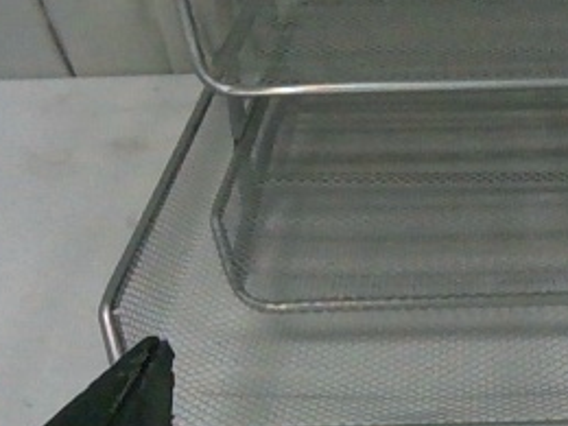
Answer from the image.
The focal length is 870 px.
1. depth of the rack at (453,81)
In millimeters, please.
379 mm, roughly.
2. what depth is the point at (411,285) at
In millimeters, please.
That's 518 mm.
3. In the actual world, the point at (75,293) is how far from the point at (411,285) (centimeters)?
They're about 20.5 cm apart.
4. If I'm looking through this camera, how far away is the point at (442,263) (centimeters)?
It's roughly 53.1 cm from the lens.
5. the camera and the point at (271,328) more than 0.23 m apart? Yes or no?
yes
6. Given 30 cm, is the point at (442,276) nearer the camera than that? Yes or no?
no
